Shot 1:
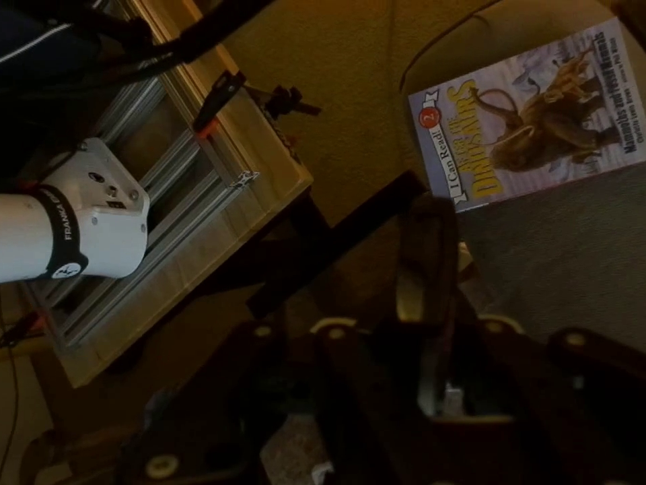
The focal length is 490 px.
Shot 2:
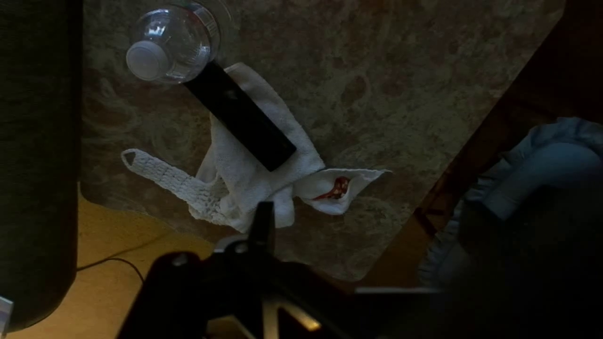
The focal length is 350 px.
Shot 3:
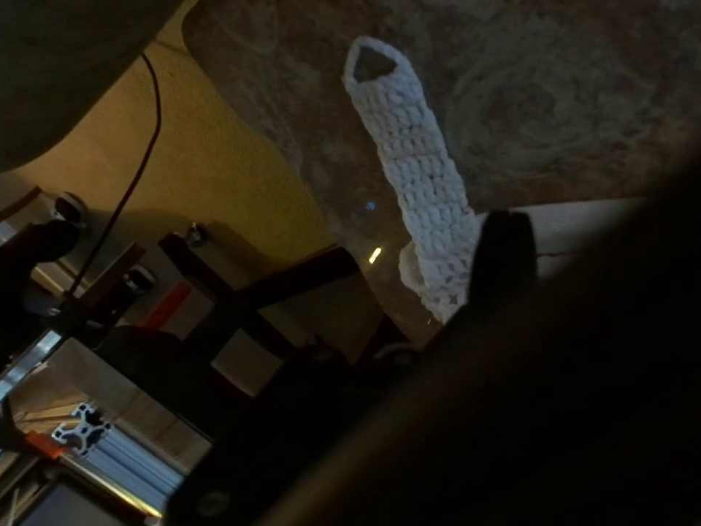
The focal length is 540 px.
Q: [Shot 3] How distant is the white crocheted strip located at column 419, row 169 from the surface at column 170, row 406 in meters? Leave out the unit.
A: 0.354
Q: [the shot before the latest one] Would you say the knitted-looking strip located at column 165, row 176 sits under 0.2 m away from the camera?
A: no
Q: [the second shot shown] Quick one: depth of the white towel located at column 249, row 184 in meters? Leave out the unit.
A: 0.453
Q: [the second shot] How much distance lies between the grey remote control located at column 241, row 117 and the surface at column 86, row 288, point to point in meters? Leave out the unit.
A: 1.549
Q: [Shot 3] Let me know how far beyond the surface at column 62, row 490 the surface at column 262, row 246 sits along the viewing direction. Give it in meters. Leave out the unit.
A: 0.843
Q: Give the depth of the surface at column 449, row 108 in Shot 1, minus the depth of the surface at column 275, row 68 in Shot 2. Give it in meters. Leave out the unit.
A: 0.152
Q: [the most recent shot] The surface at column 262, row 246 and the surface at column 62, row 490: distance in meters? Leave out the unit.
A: 0.926
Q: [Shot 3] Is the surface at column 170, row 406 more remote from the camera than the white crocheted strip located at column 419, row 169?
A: yes
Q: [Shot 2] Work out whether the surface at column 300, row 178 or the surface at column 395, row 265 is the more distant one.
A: surface at column 395, row 265
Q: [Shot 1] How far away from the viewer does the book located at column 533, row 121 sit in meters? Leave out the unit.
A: 0.549
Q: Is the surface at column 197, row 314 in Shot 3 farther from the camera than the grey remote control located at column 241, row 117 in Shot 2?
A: yes
